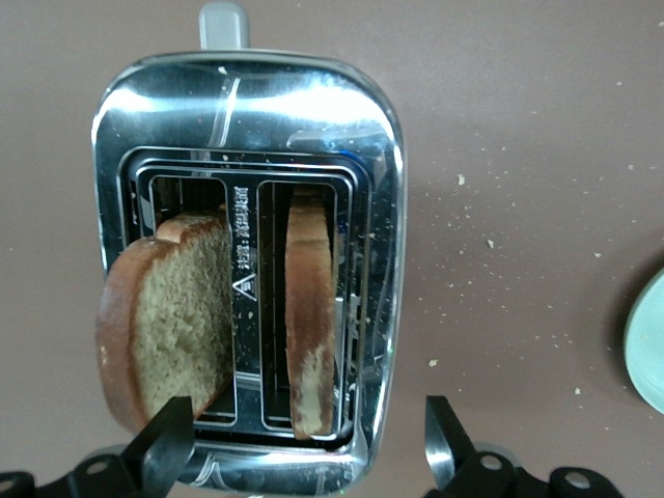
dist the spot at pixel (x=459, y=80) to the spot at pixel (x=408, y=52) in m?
0.048
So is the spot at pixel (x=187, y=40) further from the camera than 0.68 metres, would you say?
no
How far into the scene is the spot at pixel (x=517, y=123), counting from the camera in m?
0.338
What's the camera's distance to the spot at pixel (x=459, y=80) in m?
0.331
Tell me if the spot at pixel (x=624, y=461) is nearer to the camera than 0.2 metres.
no
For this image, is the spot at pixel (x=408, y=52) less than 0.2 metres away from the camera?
no
